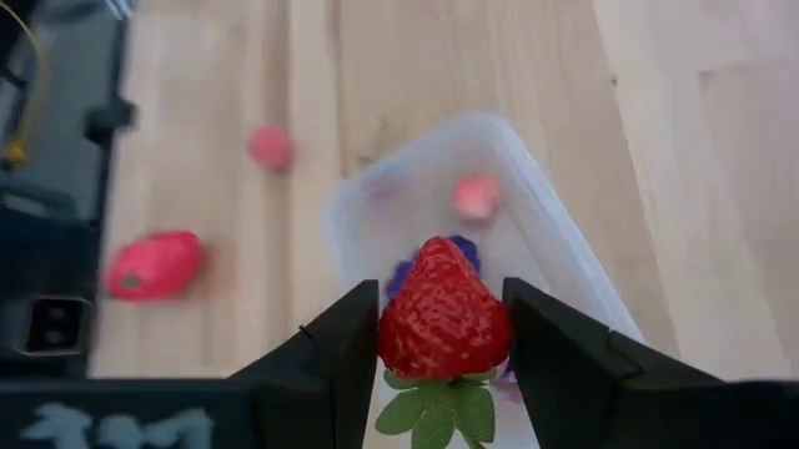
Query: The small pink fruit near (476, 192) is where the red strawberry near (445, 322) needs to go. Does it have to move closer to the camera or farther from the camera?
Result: Farther
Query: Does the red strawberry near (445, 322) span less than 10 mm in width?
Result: No
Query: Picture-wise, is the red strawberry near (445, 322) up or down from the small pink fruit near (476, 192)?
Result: Down
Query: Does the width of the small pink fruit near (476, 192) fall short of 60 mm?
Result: Yes
